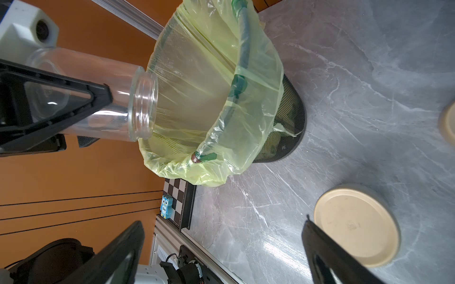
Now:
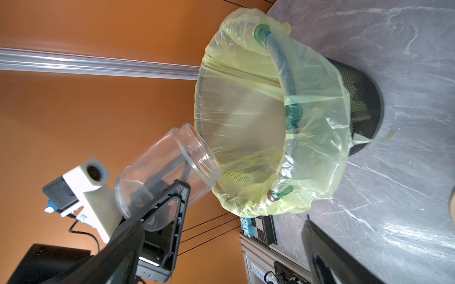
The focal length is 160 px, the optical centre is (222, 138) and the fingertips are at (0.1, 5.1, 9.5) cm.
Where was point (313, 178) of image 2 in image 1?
[235, 150]
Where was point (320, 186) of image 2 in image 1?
[238, 161]
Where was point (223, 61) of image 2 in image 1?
[197, 21]
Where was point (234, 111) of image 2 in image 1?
[189, 81]
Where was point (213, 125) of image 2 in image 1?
[164, 85]
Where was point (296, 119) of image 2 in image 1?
[239, 90]
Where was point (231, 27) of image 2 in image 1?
out of view
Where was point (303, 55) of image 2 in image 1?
[264, 45]
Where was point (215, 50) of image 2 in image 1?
[193, 4]
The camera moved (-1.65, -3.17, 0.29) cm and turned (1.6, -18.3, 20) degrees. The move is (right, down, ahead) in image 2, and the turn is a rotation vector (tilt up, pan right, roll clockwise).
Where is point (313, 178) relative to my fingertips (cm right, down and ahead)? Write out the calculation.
In image 1: (235, 150)
Lens distortion: small
Corrected for the turn = (235, 150) rotated by (-1.6, 18.3, -20) degrees = (293, 141)
Parallax in y = 141 − 178 = -37 px
Pixels from centre = 141 − 138 = 3 px
Depth = (focal length × move down − pixels from centre × move ahead) / parallax = (160 × (-3.17) − 3 × 0.29) / (-37) = (-507.2 − 0.87) / (-37) = -508.07 / (-37) = 13.7 cm
Right of the camera ≈ 7.8 cm
Down from the camera ≈ 3.2 cm
From the fingertips = (right, down, depth) − fingertips = (7.8, 3.2, 13.7) − (0.1, 5.1, 9.5) = (7.7, -1.9, 4.2) cm
Would the fingertips close on that exact spot? no
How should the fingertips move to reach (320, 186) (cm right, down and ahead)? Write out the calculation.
In image 1: (238, 161)
Lens distortion: small
Corrected for the turn = (238, 161) rotated by (-1.6, 18.3, -20) degrees = (301, 151)
Parallax in y = 151 − 186 = -35 px
Pixels from centre = 151 − 138 = 13 px
Depth = (focal length × move down − pixels from centre × move ahead) / parallax = (160 × (-3.17) − 13 × 0.29) / (-35) = (-507.2 − 3.77) / (-35) = -510.97 / (-35) = 14.6 cm
Right of the camera ≈ 9.0 cm
Down from the camera ≈ 4.1 cm
From the fingertips = (right, down, depth) − fingertips = (9.0, 4.1, 14.6) − (0.1, 5.1, 9.5) = (8.9, -1.0, 5.1) cm
Would the fingertips close on that exact spot? no
